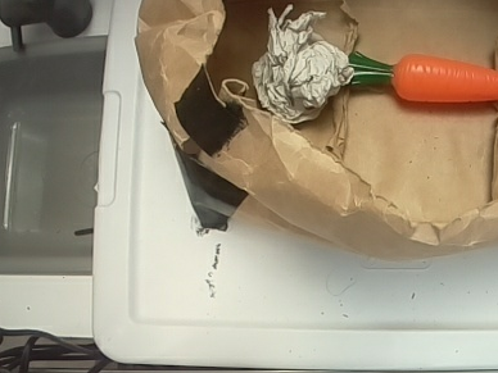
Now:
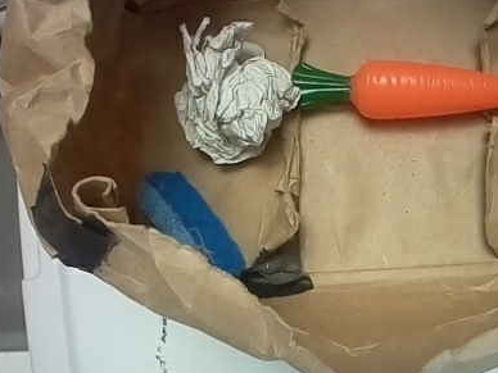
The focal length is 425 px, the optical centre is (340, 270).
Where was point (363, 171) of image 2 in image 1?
[396, 141]
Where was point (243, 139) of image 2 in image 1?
[308, 99]
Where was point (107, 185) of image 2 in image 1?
[242, 86]
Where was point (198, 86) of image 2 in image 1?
[277, 56]
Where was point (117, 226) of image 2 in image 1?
[252, 109]
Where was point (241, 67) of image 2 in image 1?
[311, 46]
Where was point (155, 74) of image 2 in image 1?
[233, 50]
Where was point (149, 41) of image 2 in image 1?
[231, 24]
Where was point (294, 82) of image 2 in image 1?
[349, 64]
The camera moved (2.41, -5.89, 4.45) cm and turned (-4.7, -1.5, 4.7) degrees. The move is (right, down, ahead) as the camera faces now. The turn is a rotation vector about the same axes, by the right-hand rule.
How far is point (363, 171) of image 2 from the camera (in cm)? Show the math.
Match in image 1: (396, 141)
Lens distortion: small
Corrected for the turn = (396, 141) rotated by (4.7, 1.5, -4.7) degrees = (397, 97)
Shift in y = 97 - 171 = -74 px
Pixels from centre = 97 - 270 = -173 px
Depth = (focal length · move down - pixels from centre · move ahead) / shift = (425 · (-5.89) - (-173) · 4.45) / (-74) = (-2503.25 - (-769.85)) / (-74) = -1733.4 / (-74) = 23.4 cm
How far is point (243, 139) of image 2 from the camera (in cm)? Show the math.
Match in image 1: (308, 99)
Lens distortion: small
Corrected for the turn = (308, 99) rotated by (4.7, 1.5, -4.7) degrees = (302, 60)
Shift in y = 60 - 139 = -79 px
Pixels from centre = 60 - 270 = -210 px
Depth = (focal length · move down - pixels from centre · move ahead) / shift = (425 · (-5.89) - (-210) · 4.45) / (-79) = (-2503.25 - (-934.5)) / (-79) = -1568.75 / (-79) = 19.9 cm
